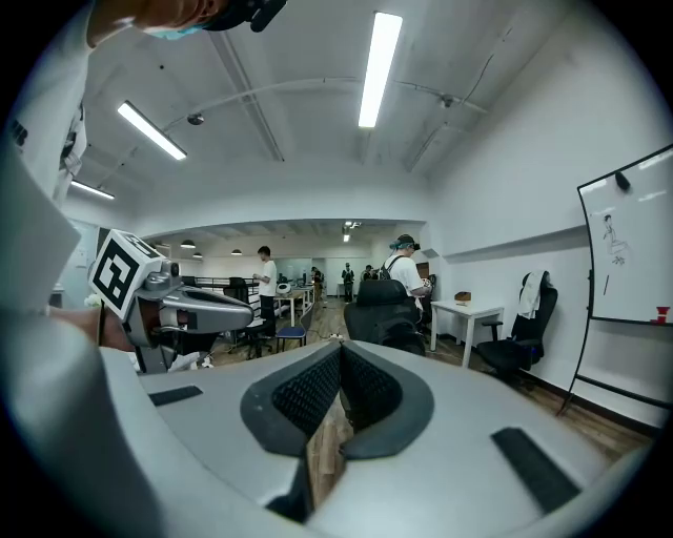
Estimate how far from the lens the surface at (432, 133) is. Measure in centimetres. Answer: 171.6
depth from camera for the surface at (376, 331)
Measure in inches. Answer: 32.0
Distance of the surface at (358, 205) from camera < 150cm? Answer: no
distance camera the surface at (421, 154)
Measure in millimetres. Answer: 2160
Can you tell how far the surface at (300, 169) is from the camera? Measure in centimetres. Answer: 269.1
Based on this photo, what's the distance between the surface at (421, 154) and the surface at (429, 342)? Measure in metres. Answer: 3.175
